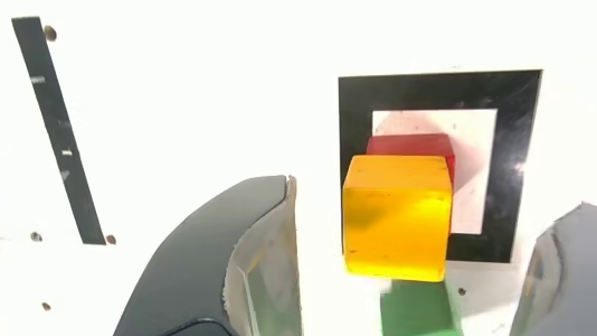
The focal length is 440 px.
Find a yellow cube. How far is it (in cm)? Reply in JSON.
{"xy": [396, 196], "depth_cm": 16.5}
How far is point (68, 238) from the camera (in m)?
0.319
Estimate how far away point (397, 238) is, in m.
0.172
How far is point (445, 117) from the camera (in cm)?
22.5
